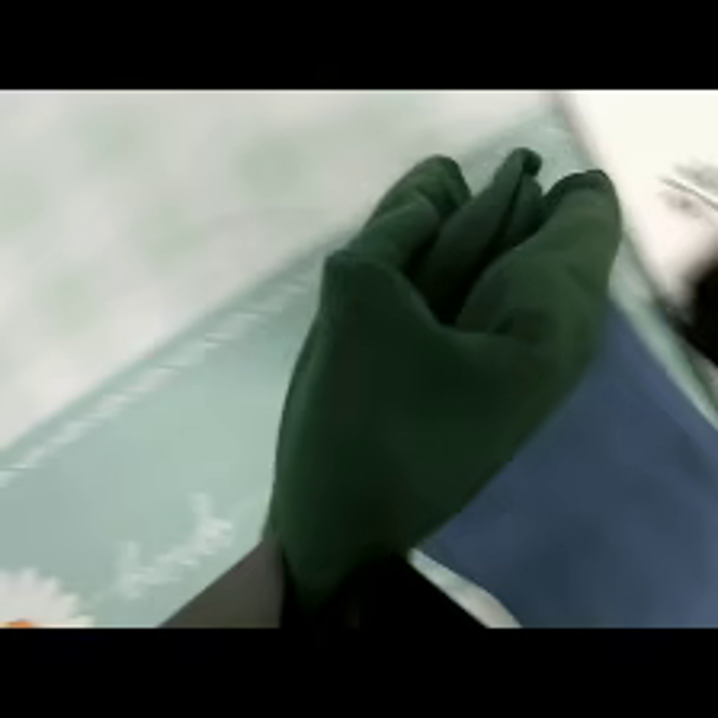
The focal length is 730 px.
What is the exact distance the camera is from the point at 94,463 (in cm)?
55.2

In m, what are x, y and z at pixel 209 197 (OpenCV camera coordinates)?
(-0.070, -0.139, 0.505)

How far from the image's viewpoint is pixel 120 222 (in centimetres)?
51.8

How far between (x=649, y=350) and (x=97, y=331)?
37.8cm

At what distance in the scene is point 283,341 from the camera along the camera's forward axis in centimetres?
51.2

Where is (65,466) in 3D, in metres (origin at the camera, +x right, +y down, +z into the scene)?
(-0.186, 0.051, 0.555)

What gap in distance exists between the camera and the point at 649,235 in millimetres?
461

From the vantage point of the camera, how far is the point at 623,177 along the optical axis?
458 mm

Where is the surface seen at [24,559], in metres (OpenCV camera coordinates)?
(-0.224, 0.125, 0.574)

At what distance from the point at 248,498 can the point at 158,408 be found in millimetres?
93

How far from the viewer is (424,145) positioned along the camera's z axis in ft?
1.562

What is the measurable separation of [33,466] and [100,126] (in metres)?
0.254

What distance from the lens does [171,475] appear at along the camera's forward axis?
1.784ft

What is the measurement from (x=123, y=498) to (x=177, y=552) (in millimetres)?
58

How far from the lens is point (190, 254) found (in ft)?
1.686

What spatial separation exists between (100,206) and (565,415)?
349 millimetres

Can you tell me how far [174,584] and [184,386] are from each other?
6.06 inches

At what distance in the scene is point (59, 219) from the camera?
0.524m
